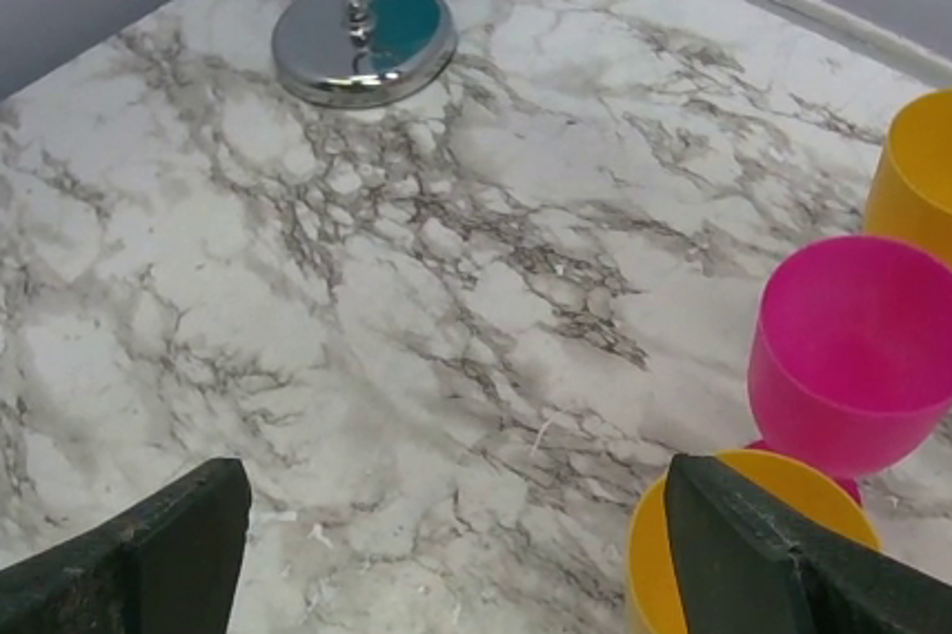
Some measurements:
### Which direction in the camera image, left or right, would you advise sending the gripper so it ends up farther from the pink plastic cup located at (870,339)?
Left.

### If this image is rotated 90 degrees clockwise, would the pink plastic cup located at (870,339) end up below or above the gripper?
Below.

